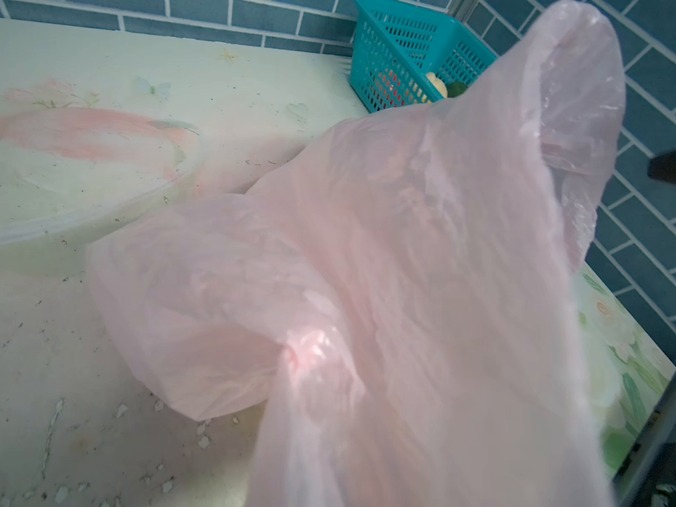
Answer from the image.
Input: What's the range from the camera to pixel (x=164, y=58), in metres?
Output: 0.381 m
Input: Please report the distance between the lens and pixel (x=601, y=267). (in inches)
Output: 22.9 in
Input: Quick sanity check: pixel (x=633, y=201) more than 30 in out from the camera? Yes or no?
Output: no
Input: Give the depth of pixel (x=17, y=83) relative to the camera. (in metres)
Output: 0.275 m
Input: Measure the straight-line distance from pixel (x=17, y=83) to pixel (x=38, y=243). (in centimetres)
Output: 19.1 cm
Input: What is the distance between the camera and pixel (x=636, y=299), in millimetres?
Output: 551 mm
